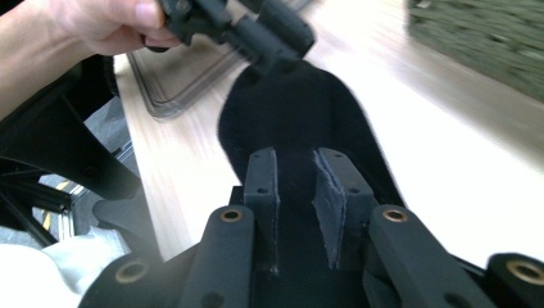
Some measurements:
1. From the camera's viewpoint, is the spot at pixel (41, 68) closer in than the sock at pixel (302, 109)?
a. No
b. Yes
a.
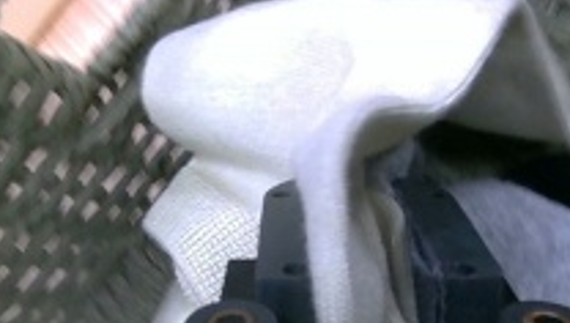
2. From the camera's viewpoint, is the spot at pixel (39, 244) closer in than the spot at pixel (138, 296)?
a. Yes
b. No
a.
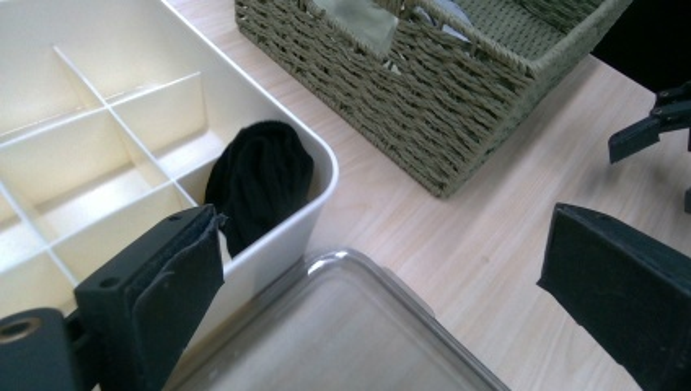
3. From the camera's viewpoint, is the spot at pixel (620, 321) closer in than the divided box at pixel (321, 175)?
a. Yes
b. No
a.
